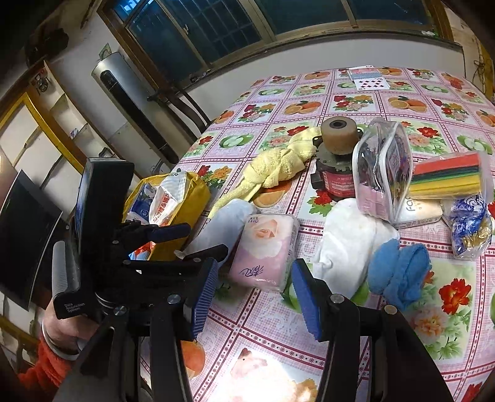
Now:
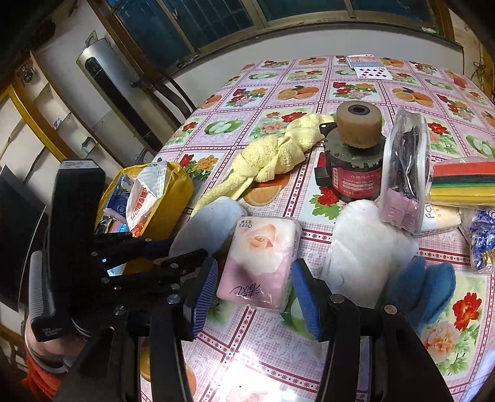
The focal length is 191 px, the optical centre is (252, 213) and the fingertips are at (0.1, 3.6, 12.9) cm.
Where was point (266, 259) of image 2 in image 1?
[269, 246]
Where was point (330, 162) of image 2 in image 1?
[319, 167]
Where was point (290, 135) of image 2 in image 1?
[291, 148]
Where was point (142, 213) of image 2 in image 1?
[164, 216]
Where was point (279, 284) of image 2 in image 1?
[279, 265]
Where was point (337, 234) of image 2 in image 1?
[327, 227]
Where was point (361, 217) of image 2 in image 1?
[347, 212]
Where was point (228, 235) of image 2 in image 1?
[239, 229]
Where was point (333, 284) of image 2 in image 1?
[323, 267]
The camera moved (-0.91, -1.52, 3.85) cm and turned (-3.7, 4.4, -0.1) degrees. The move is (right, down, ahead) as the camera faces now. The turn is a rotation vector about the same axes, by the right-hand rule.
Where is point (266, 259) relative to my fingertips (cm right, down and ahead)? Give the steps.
Same point in image 1: (269, 246)
Lens distortion: small
Without the rotation = (269, 246) rotated by (3.7, -4.4, 0.1) degrees = (254, 233)
Shift in y = 233 − 259 = -26 px
Pixels from centre = 233 − 213 = 20 px
Depth = (focal length × move down − pixels from centre × move ahead) ÷ shift = (191 × (-1.52) − 20 × 3.85) ÷ (-26) = (-290.32 − 77) ÷ (-26) = -367.32 ÷ (-26) = 14.1 cm
Right of the camera = (x − centre x) × depth ÷ focal length = (266 − 252) × 14.1 ÷ 191 = 1.0 cm
Down from the camera = (y − centre y) × depth ÷ focal length = (259 − 213) × 14.1 ÷ 191 = 3.4 cm
From the fingertips = (right, down, depth) − fingertips = (1.0, 3.4, 14.1) − (0.1, 3.6, 12.9) = (0.9, -0.2, 1.2) cm
Between the fingers? maybe
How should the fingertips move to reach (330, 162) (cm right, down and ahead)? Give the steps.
Same point in image 1: (319, 167)
Lens distortion: small
Without the rotation = (319, 167) rotated by (3.7, -4.4, 0.1) degrees = (304, 155)
Shift in x = 304 − 330 = -26 px
Pixels from centre = 304 − 252 = 52 px
Depth = (focal length × move right − pixels from centre × move ahead) ÷ shift = (191 × (-0.91) − 52 × 3.85) ÷ (-26) = (-173.81 − 200.2) ÷ (-26) = -374.01 ÷ (-26) = 14.4 cm
Right of the camera ≈ 6.4 cm
Down from the camera ≈ -4.2 cm
From the fingertips = (right, down, depth) − fingertips = (6.4, -4.2, 14.4) − (0.1, 3.6, 12.9) = (6.3, -7.8, 1.5) cm
Between the fingers? no
